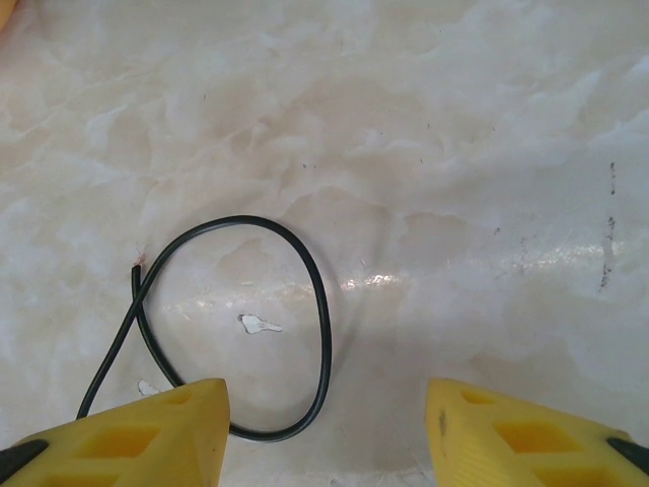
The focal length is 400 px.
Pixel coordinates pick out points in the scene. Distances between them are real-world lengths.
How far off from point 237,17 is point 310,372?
5.25 inches

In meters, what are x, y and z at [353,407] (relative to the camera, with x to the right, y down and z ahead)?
(0.010, 0.054, 0.135)

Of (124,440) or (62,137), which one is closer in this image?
(124,440)

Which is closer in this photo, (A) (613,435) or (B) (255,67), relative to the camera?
(A) (613,435)

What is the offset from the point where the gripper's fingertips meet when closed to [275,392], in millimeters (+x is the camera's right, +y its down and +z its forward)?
(-18, 16, 48)

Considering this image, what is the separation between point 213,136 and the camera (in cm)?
15.0

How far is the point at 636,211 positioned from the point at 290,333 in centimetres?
11.5

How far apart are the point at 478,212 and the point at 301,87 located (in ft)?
0.246

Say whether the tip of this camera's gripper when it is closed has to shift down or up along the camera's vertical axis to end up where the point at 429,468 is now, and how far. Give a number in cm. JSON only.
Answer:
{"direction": "down", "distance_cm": 3.6}

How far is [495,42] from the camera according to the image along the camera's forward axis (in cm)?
12.7

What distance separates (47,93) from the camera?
169 mm

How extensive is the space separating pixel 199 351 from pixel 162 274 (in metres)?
0.033

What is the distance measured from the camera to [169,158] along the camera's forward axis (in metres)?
0.154

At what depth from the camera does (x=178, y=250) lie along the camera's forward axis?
0.152m

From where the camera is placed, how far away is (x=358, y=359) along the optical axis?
5.31 inches

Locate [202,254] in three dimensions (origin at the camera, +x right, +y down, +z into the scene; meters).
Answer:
(-0.046, 0.002, 0.150)

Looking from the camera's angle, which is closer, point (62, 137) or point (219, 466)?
point (219, 466)

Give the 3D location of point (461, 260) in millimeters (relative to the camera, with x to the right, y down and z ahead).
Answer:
(44, 4, 128)

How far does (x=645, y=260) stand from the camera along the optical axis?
0.116 meters

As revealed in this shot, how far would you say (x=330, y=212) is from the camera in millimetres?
139

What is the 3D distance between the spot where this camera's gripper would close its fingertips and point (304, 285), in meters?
0.052

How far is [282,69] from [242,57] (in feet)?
0.055

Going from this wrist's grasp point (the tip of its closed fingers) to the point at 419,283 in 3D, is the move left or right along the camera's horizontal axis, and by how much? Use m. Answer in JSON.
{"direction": "right", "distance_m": 0.030}

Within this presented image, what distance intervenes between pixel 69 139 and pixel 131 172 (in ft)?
0.114

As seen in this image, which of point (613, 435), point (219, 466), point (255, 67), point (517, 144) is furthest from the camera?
point (255, 67)

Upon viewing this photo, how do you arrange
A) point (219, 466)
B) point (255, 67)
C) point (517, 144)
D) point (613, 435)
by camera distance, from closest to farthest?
point (613, 435) → point (219, 466) → point (517, 144) → point (255, 67)

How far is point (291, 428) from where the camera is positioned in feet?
0.454
